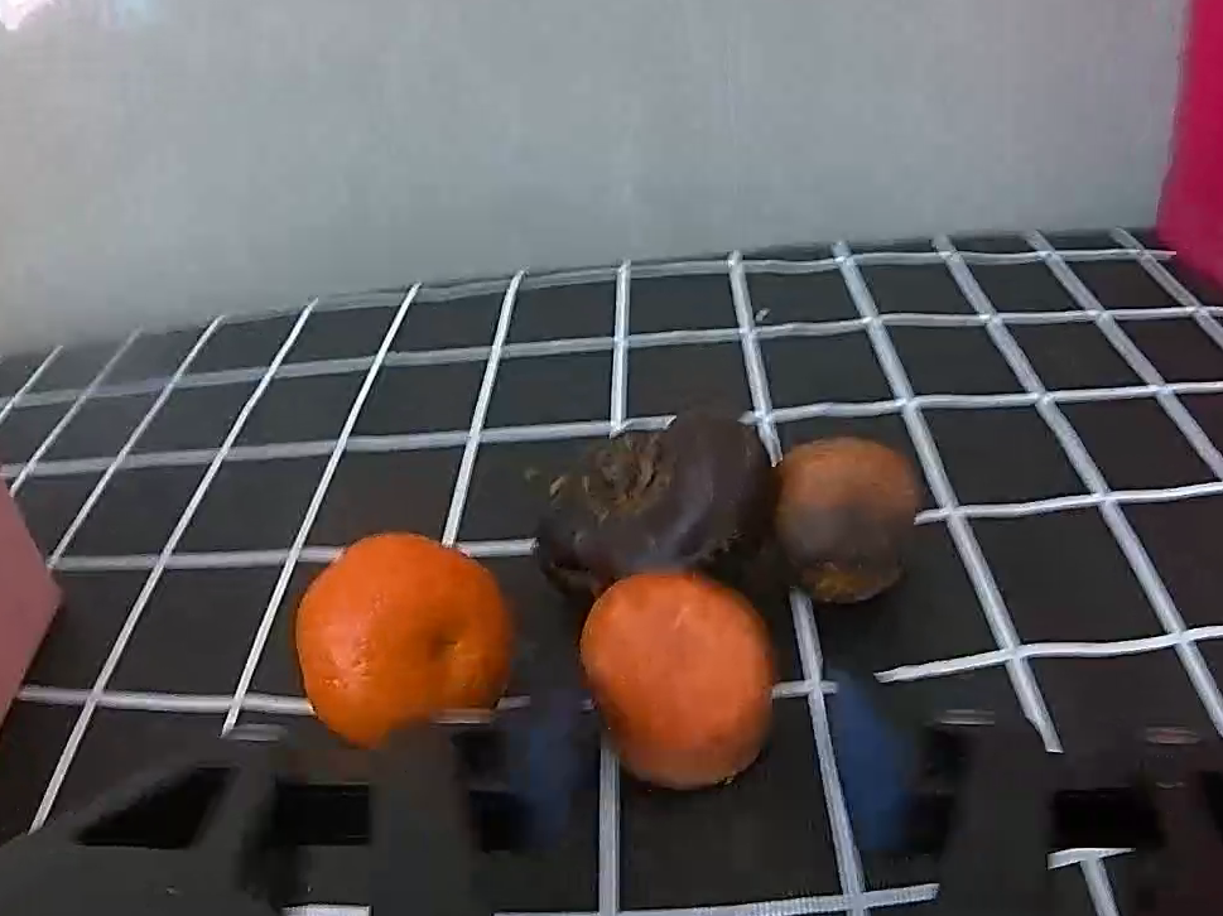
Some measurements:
### If the camera were level and pointing due south, would the dark fruit seen at (x=848, y=497) be toward the west or east?
west

### If the arm must stay on the far side of the dark fruit seen at (x=848, y=497) from the orange fruit seen at (x=407, y=635), which side of the dark fruit seen at (x=848, y=497) should it be on, left or right?
right

### Would shifting the orange fruit seen at (x=407, y=635) a little to the right in the picture bring it closer to the small orange-brown fruit seen at (x=680, y=663) there?
yes

